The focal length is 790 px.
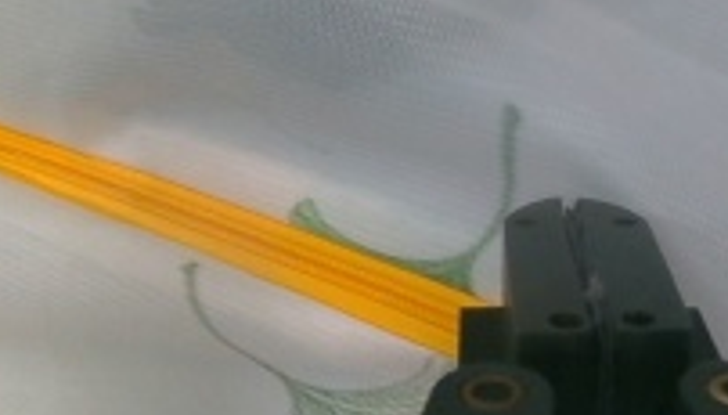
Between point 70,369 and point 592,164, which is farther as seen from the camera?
point 70,369

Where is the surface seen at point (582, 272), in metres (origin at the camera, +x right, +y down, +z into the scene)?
(0.027, 0.008, 0.095)

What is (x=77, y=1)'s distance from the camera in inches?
7.93

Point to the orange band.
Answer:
[99,182]

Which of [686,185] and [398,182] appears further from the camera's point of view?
[398,182]

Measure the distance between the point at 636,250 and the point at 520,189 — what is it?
61 mm

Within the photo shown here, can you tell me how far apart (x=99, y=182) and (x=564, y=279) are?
0.442ft

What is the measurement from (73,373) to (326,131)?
80 millimetres

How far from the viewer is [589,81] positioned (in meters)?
0.160

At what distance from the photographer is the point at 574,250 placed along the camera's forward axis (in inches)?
4.20

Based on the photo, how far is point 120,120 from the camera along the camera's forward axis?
0.660 ft

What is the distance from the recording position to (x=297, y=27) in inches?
7.12

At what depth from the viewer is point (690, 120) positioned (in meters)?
0.149

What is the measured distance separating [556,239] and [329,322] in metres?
0.069

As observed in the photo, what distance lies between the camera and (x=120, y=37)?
0.648 ft

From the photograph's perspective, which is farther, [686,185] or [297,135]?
[297,135]

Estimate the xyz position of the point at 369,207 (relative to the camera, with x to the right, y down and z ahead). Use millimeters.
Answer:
(2, 0, 175)

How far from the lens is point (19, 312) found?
7.75 inches
